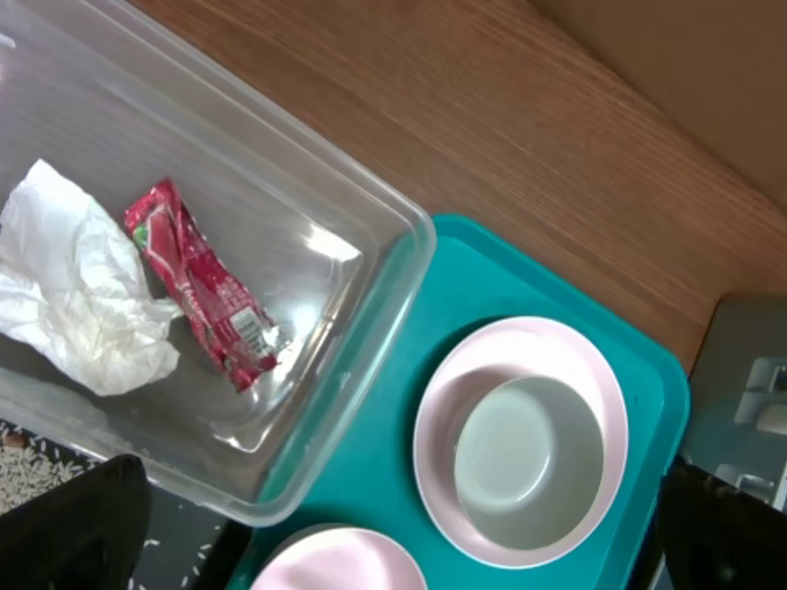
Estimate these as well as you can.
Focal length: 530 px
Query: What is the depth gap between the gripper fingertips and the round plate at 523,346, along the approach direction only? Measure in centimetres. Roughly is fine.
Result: 29 centimetres ahead.
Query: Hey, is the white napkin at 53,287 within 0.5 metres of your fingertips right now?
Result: Yes
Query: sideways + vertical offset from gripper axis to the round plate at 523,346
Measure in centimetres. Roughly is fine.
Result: To center the round plate at 523,346 on the tool axis, the gripper moves 9 centimetres right and 15 centimetres down.
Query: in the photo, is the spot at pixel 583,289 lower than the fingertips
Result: No.
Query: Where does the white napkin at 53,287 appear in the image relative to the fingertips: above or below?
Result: The white napkin at 53,287 appears above the fingertips in the image.
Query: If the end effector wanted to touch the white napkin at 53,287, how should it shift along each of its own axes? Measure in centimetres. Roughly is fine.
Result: Go 19 centimetres left, 5 centimetres down and 19 centimetres forward.
